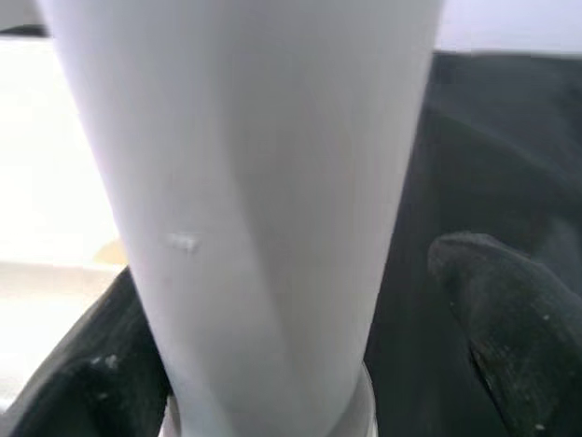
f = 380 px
distant one of point [482, 352], point [256, 96] ... point [482, 352]
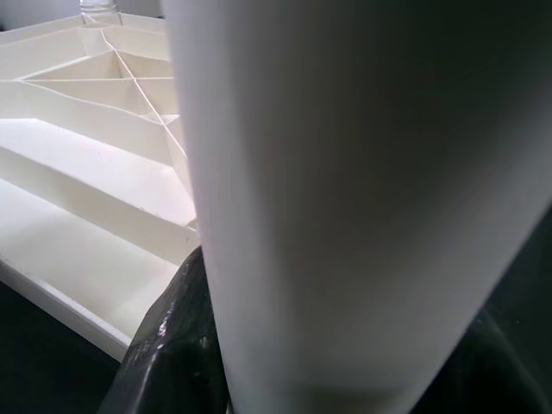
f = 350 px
distant one of point [363, 181], point [142, 276] ... point [142, 276]
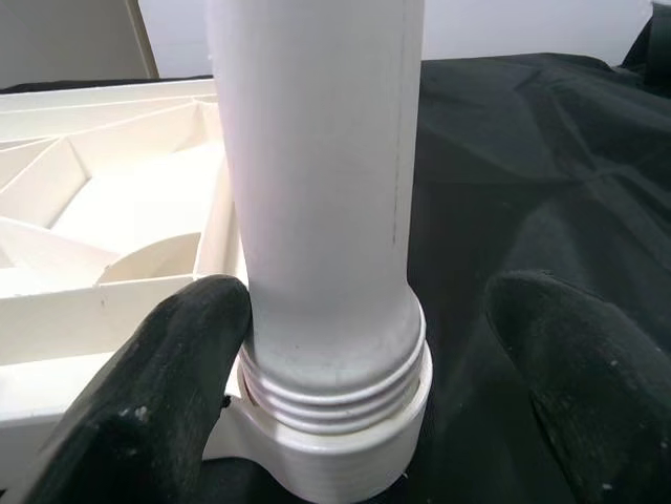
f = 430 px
distant one of point [580, 122], point [383, 416] ... point [580, 122]
